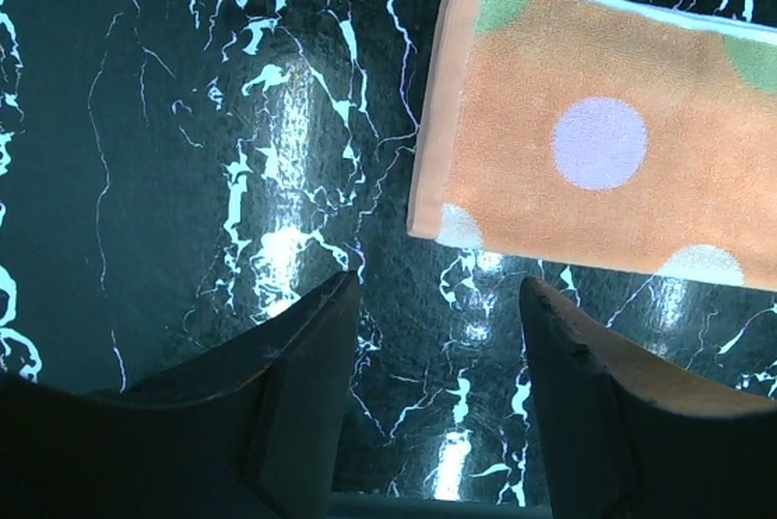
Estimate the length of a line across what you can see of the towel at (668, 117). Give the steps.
Real size: about 12.4 cm
Endpoints: (646, 271), (684, 13)
Size in the image = sqrt((684 - 646)^2 + (271 - 13)^2) = 261 px
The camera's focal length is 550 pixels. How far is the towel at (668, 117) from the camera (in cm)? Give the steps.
Depth = focal length * real size / size in the image = 550 * 12.4 / 261 = 26.1 cm
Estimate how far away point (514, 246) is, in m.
0.271
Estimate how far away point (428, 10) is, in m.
0.237
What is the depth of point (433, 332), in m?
0.287
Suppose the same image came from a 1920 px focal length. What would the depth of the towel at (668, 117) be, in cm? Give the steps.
Depth = focal length * real size / size in the image = 1920 * 12.4 / 261 = 91.2 cm
